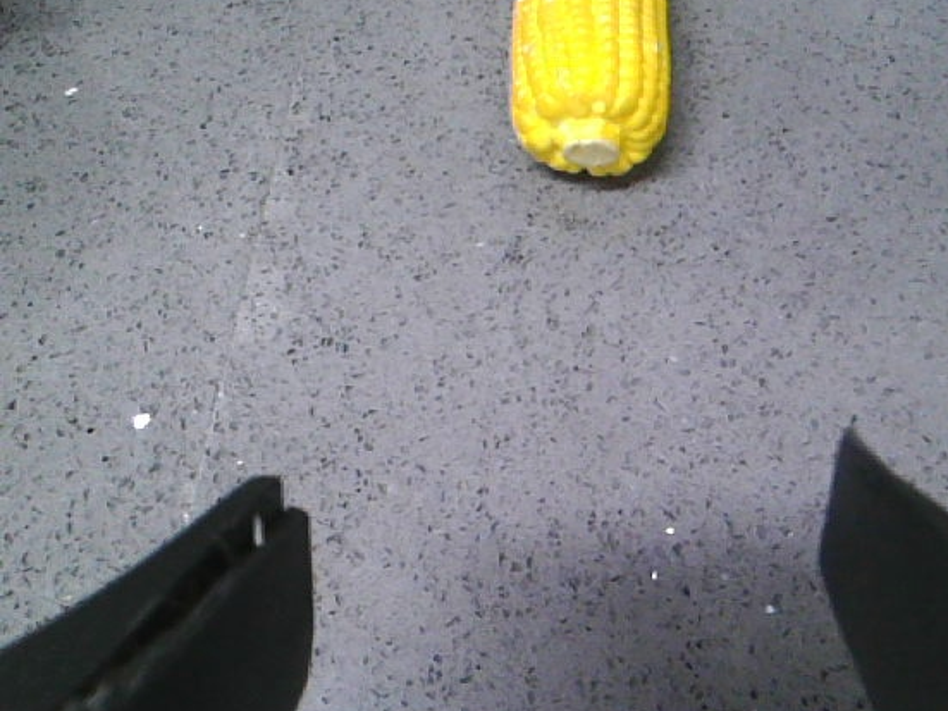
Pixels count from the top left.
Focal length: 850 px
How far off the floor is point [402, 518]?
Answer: 0 mm
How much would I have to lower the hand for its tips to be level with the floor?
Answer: 120 mm
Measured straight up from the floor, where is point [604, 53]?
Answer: 44 mm
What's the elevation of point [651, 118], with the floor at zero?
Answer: 30 mm
